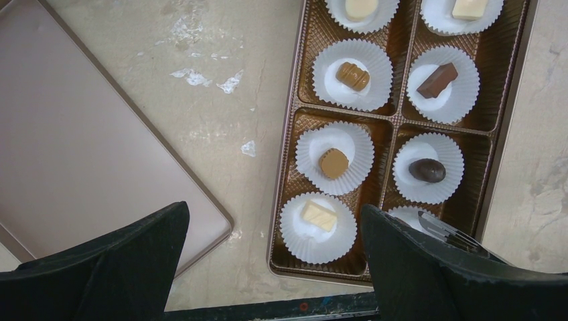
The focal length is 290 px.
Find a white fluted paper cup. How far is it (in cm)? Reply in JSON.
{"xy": [360, 53], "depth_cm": 28.1}
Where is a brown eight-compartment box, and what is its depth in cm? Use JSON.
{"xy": [495, 47], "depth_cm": 27.6}
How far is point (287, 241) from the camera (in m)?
0.29
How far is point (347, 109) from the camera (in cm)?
25.9
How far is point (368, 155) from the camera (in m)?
0.29
